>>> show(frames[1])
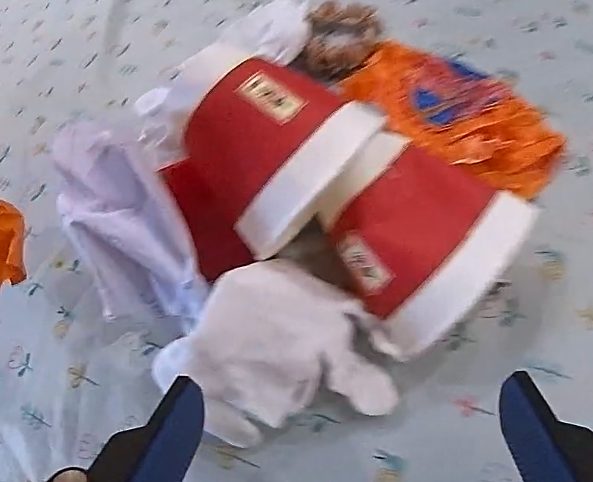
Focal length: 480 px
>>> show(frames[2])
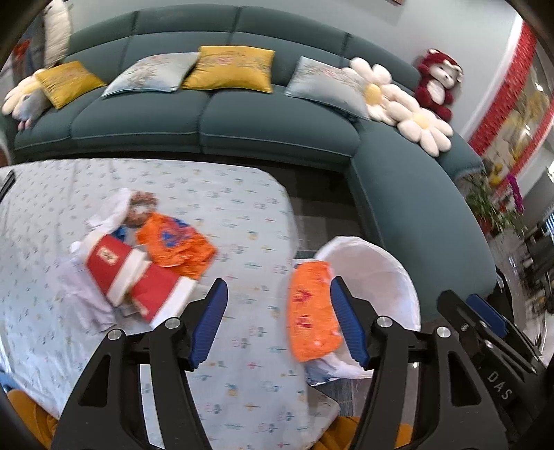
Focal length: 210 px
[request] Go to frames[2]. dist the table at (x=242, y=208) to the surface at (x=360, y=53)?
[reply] 1.438 m
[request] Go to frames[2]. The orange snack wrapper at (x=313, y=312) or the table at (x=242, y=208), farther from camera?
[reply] The table
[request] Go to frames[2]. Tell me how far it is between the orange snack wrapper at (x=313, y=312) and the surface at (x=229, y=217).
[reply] 0.224 m
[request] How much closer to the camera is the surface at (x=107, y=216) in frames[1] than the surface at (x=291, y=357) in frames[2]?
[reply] 0.055 m
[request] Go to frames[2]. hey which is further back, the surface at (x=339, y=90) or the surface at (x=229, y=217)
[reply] The surface at (x=339, y=90)
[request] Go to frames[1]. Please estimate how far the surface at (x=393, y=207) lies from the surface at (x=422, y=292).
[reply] 0.039 m
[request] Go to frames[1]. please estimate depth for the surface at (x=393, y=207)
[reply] 0.207 m
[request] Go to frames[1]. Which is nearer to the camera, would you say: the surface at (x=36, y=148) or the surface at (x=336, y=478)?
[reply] The surface at (x=336, y=478)
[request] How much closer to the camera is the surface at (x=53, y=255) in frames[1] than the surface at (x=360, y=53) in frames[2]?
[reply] 0.731 m
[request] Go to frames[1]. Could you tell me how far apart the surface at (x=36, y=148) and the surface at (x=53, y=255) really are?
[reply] 0.113 m
